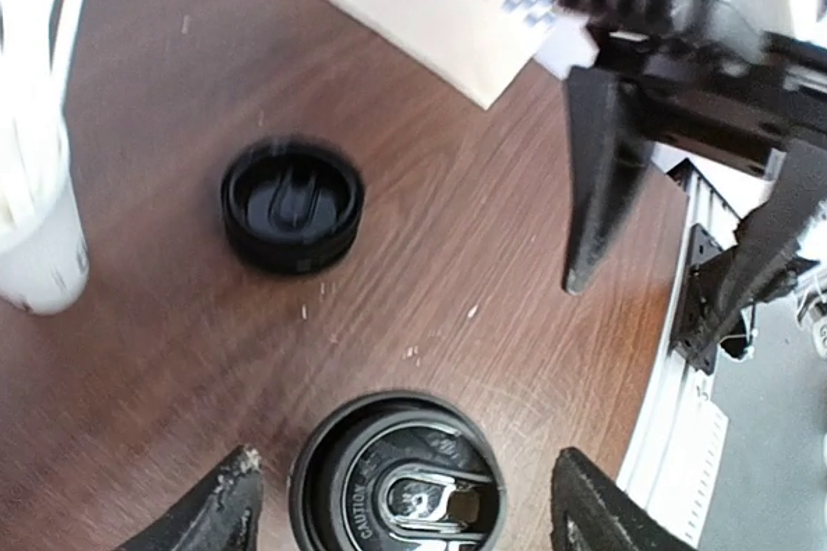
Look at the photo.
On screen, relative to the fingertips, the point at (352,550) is lower.
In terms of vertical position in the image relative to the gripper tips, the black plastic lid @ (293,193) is further up.
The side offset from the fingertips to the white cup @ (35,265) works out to 18.0 cm to the left.
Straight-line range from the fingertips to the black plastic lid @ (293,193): 23.3 cm.
